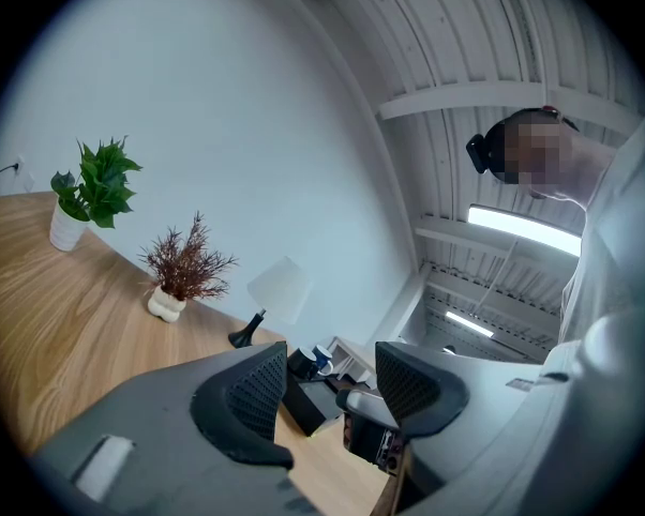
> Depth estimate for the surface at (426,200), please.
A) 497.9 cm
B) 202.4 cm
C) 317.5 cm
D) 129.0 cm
B)
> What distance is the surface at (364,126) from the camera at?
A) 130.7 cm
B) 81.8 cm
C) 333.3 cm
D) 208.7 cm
A)
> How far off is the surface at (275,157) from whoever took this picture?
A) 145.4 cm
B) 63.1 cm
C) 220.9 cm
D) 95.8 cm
D)
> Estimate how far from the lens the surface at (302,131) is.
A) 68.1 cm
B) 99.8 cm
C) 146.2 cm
B)
